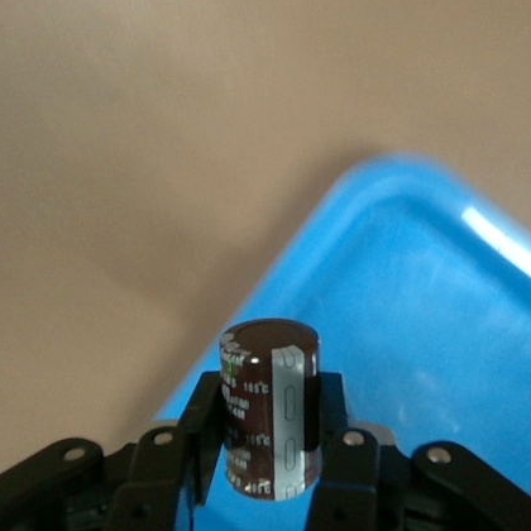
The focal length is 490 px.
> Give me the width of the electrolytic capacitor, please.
~2.6 centimetres
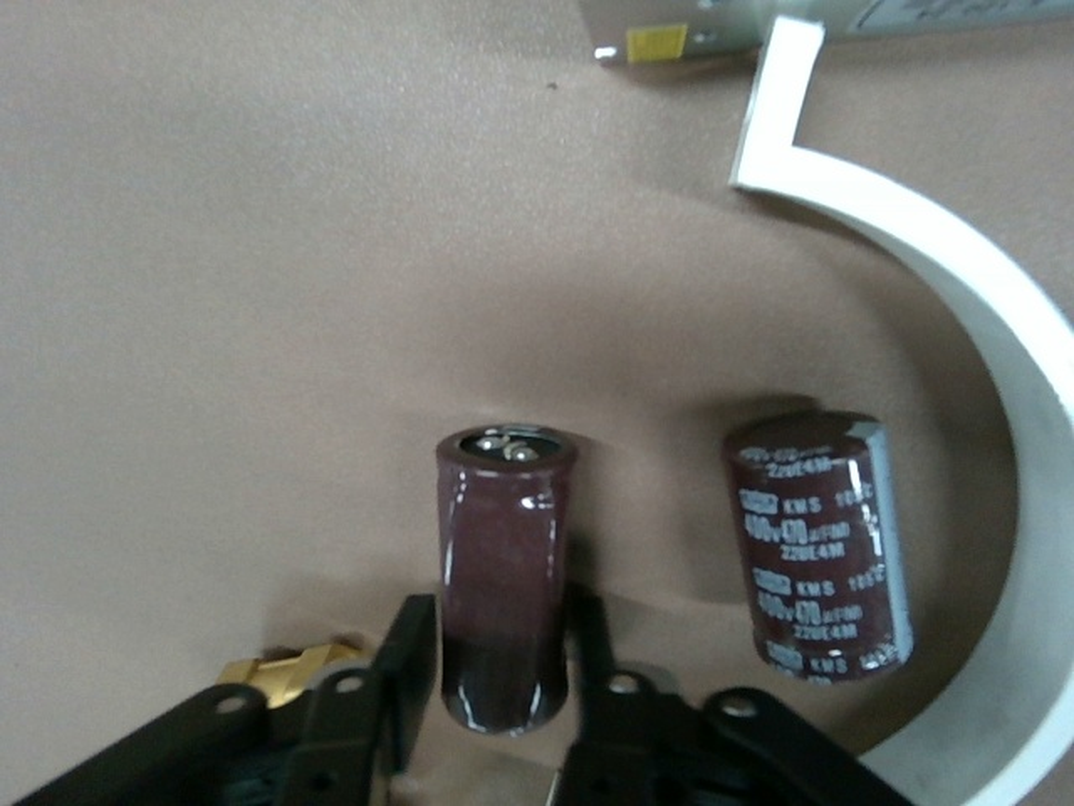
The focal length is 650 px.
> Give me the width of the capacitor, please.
~2.6 centimetres
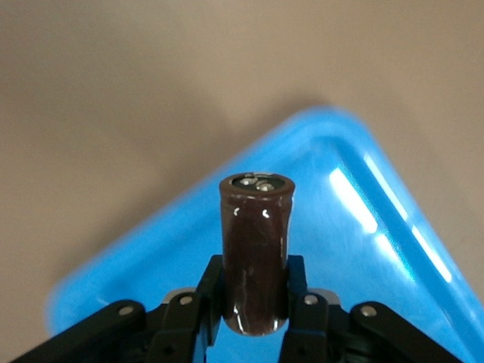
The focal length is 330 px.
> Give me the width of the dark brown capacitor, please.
~2.6 centimetres
